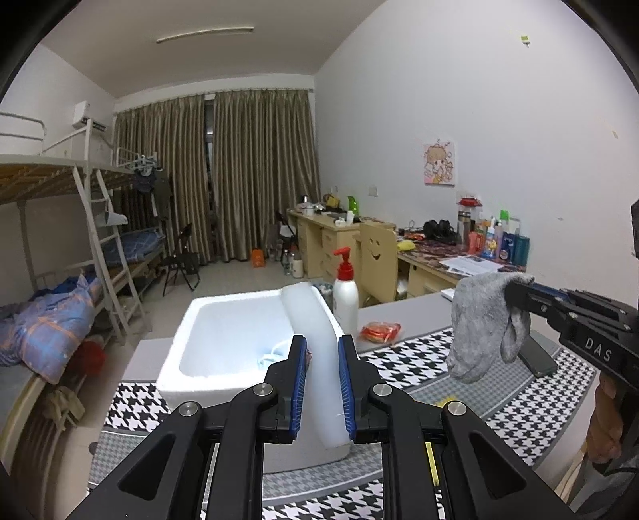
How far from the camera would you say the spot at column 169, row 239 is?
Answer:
Approximately 3.22 m
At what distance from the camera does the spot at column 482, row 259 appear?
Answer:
Approximately 1.02 m
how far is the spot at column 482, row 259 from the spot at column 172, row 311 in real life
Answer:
Approximately 2.59 m
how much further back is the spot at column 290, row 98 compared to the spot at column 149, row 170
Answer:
Approximately 1.01 m
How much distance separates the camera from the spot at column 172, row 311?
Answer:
Approximately 2.15 m
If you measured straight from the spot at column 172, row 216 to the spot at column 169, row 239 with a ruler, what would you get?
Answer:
Approximately 0.35 m
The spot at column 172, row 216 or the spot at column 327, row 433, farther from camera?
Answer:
The spot at column 172, row 216
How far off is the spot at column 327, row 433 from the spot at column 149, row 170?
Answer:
Approximately 3.15 m
